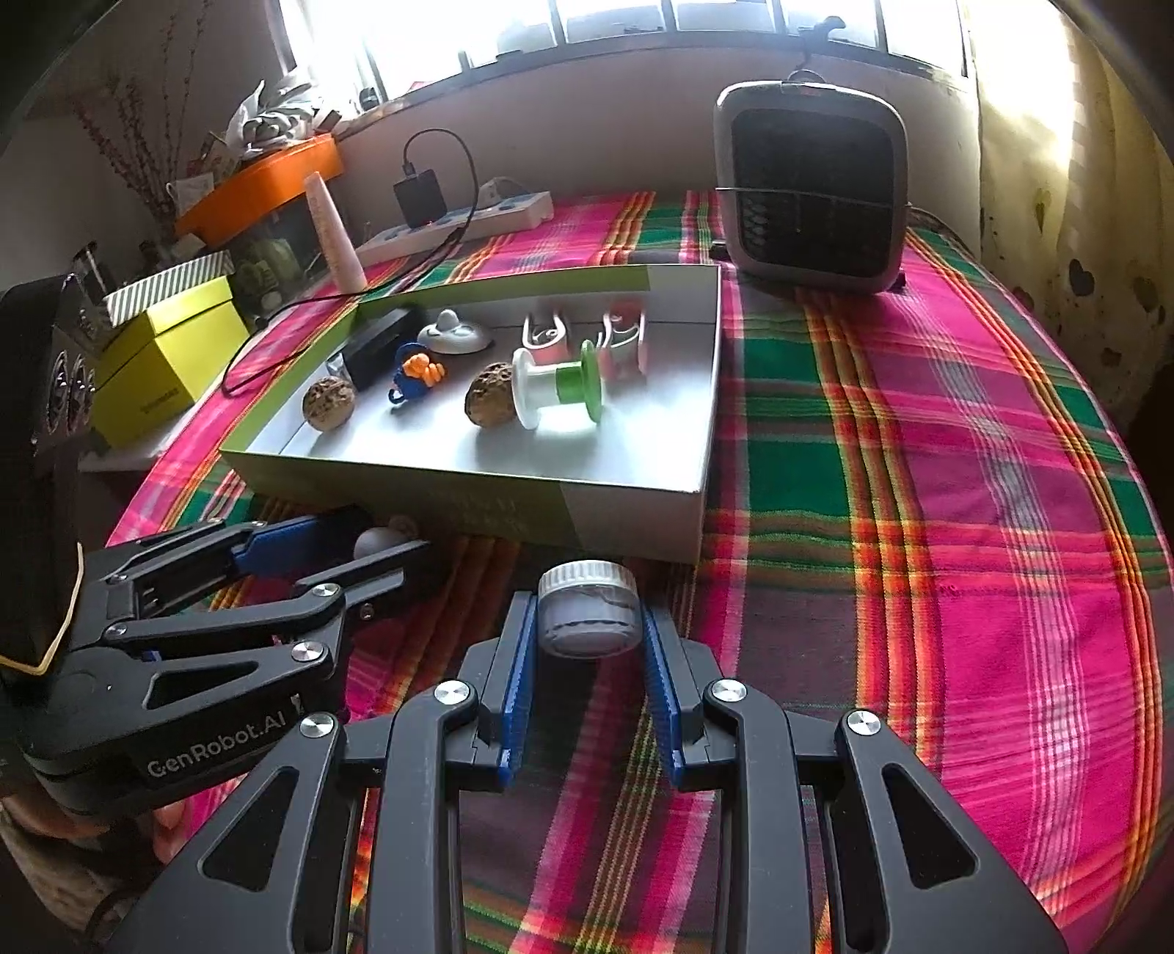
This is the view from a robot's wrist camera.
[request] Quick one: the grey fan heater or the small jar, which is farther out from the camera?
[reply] grey fan heater
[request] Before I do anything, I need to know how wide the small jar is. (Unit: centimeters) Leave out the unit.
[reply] 2.6
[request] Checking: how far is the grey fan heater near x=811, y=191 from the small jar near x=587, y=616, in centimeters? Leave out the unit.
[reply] 24.5
